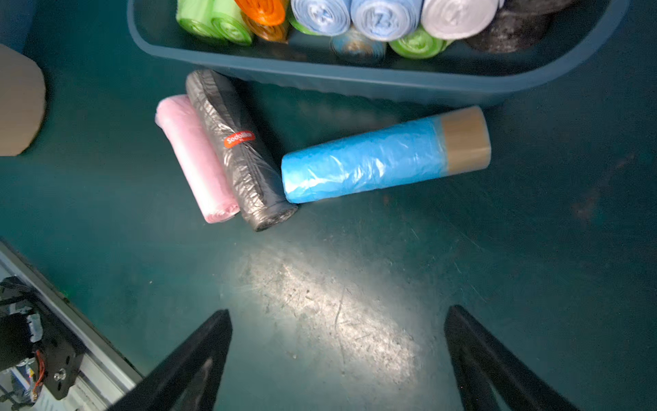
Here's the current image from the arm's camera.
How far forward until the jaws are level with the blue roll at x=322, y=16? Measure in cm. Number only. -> 13.7
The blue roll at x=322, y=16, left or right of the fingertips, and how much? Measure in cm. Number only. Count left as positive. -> 0.9
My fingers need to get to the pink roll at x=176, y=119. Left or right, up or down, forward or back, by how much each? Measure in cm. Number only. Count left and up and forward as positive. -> (15.8, 5.0, 17.8)
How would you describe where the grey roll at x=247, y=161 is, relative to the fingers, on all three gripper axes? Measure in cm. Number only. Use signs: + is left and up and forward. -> (7.5, 2.4, 12.9)
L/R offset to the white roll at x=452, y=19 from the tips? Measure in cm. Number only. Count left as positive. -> -7.4
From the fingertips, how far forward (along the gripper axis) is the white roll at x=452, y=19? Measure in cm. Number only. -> 11.6
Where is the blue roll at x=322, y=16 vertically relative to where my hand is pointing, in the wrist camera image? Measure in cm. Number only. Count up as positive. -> 12.2
